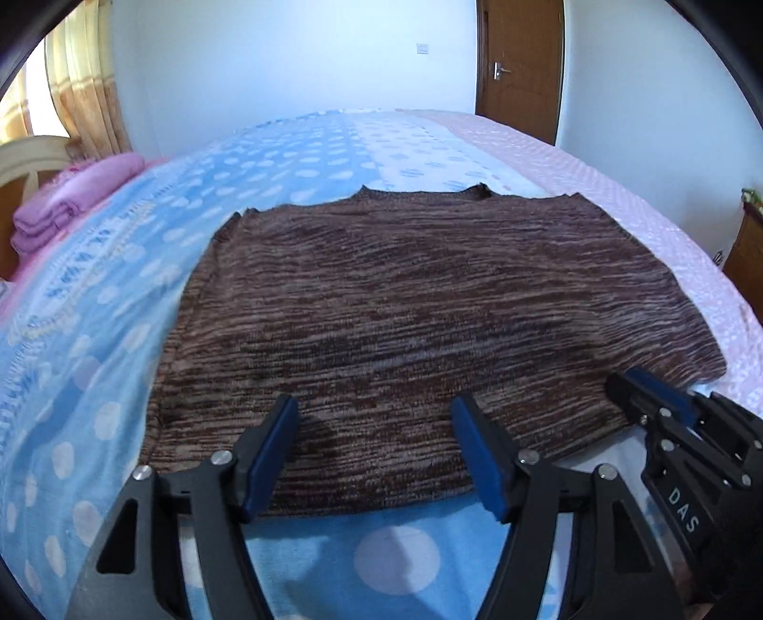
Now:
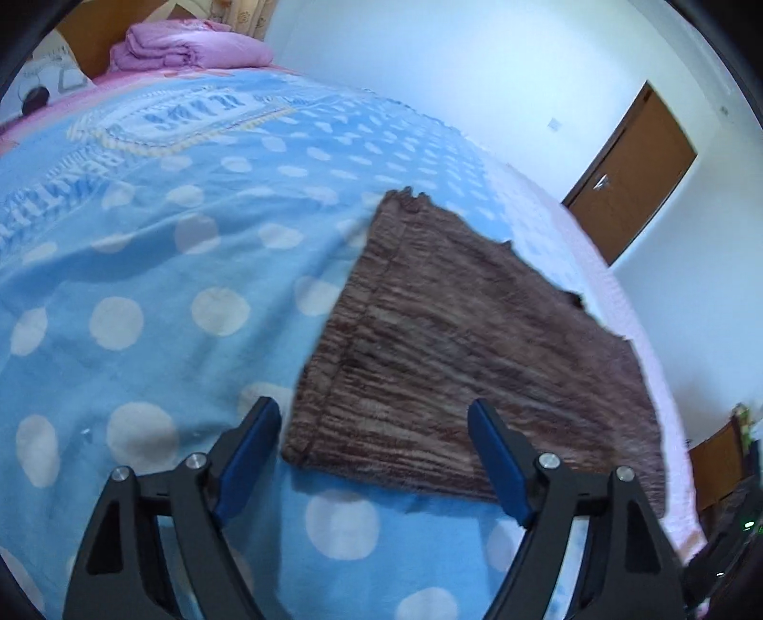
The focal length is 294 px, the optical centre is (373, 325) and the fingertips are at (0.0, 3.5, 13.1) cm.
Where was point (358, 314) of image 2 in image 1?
[163, 376]
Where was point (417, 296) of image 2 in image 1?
[214, 326]
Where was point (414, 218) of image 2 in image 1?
[229, 244]
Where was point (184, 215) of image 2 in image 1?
[75, 365]
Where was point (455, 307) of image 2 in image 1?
[254, 311]
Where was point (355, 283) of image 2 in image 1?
[166, 348]
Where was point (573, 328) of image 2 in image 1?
[462, 228]
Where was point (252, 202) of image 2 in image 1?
[116, 323]
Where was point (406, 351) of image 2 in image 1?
[206, 385]
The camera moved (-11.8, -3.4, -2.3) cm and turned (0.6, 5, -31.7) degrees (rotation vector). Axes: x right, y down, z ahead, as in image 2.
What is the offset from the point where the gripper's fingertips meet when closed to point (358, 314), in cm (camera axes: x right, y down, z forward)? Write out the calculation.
In image 1: (163, 376)
Lens distortion: too large to triangulate
Estimated depth ≈ 14.7 cm
Right of the camera = (x − centre x) × depth ÷ focal length = (358 − 373) × 14.7 ÷ 294 = -0.8 cm
Down from the camera = (y − centre y) × depth ÷ focal length = (314 − 325) × 14.7 ÷ 294 = -0.5 cm
Offset = (right, down, depth) − fingertips = (-0.8, -0.5, 14.7) − (0.0, 3.5, 13.1) = (-0.8, -4.0, 1.6) cm
Would closing now pinch that exact spot? no
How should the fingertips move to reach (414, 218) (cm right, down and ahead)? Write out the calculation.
In image 1: (229, 244)
Lens distortion: too large to triangulate
Estimated depth ≈ 23.0 cm
Right of the camera ≈ 3.4 cm
Down from the camera ≈ -8.9 cm
Offset = (right, down, depth) − fingertips = (3.4, -8.9, 23.0) − (0.0, 3.5, 13.1) = (3.4, -12.4, 9.9) cm
Would closing now pinch that exact spot? no
